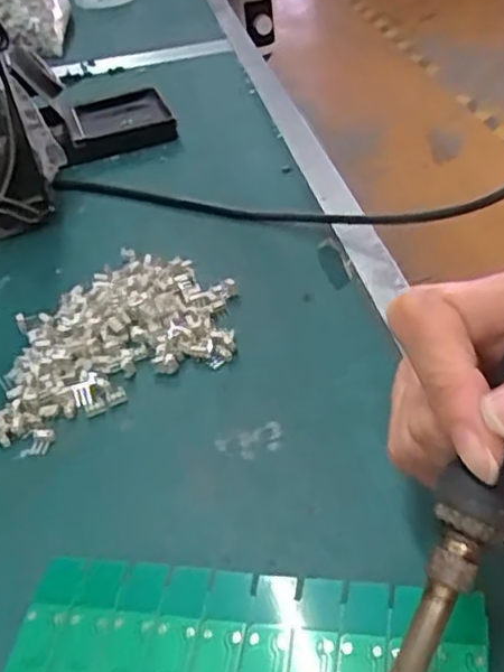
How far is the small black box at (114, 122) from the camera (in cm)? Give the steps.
Edge pixels: (64, 147), (176, 120)
True span ≈ 8.1 cm
Apparent span = √((176 − 64)² + (147 − 120)²) = 115 px
Focal length ≈ 740 px
Distance from the camera = focal length × true span ÷ apparent span = 740 × 8.1 ÷ 115 = 52.1 cm
